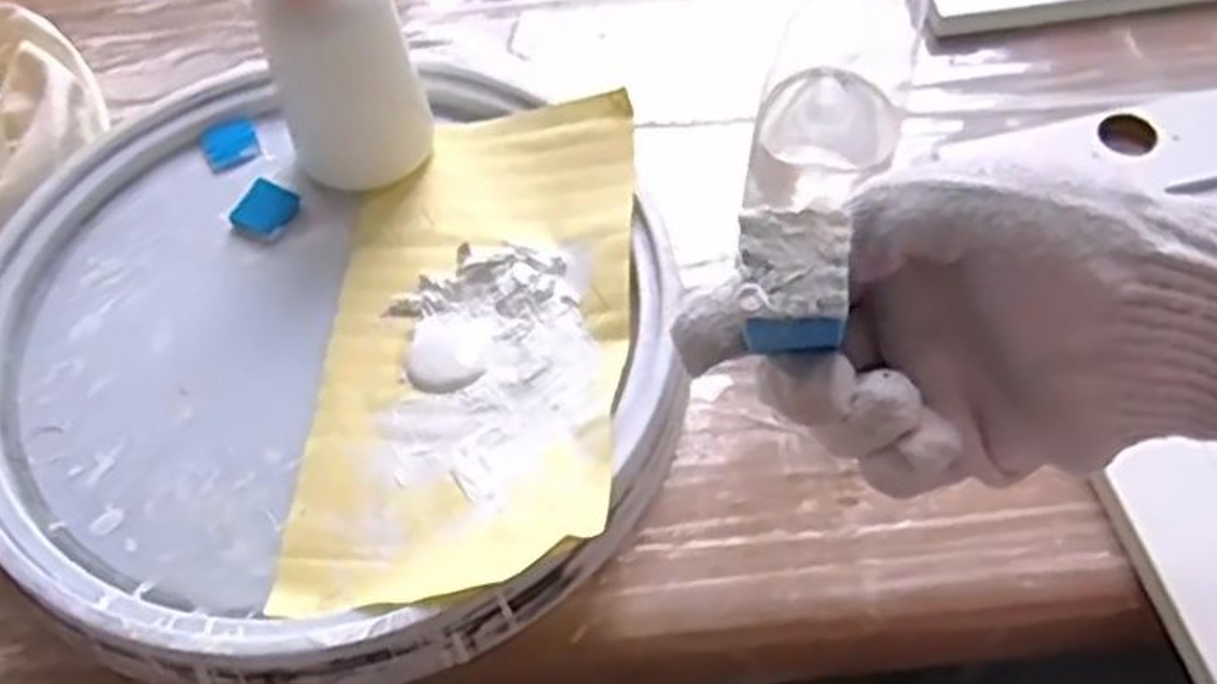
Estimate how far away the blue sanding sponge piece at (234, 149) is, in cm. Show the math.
Opposite edges: (203, 154), (257, 133)
True span ≈ 2.7 cm
Span in pixels = √((257 − 203)² + (154 − 133)²) = 58 px
Focal length ≈ 1090 px
Distance = focal length × true span / span in pixels = 1090 × 2.7 / 58 = 50.7 cm
